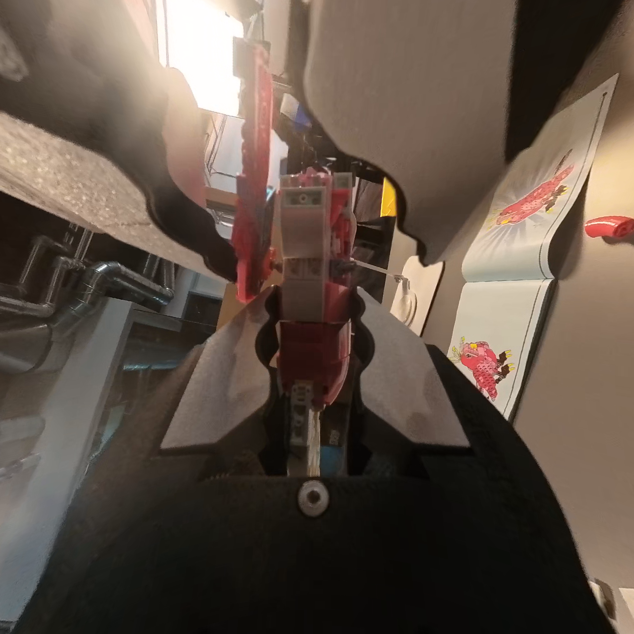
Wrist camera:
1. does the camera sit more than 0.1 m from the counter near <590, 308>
Yes.
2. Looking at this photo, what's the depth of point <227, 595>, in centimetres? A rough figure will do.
4 cm.
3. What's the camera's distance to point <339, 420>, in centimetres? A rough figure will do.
303 cm.
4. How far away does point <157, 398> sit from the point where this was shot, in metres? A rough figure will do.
0.07 m.
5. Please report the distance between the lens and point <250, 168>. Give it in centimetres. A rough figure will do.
9 cm.
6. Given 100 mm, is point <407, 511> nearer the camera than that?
Yes.
